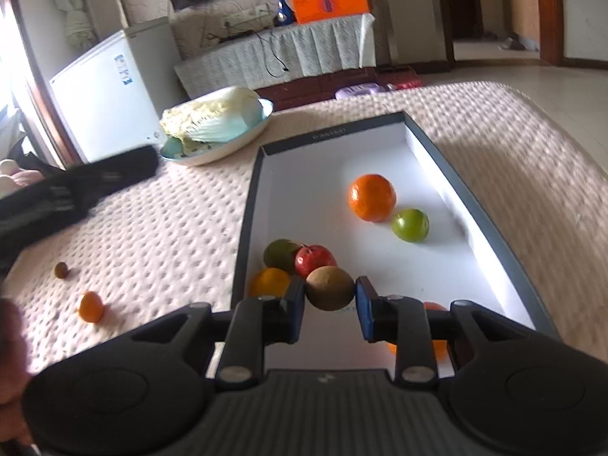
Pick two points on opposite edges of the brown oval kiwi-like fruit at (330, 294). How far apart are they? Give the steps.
Physical span: about 1.9 cm
Edges: (330, 266), (330, 310)
Span in the image = 310 - 266 = 44 px
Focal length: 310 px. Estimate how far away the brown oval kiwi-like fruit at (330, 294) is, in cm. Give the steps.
Depth = focal length * physical span / span in the image = 310 * 1.9 / 44 = 13.4 cm
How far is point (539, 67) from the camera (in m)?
1.862
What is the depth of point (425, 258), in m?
0.226
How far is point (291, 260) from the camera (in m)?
0.230
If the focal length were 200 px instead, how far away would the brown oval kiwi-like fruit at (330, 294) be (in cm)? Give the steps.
Depth = focal length * physical span / span in the image = 200 * 1.9 / 44 = 8.6 cm
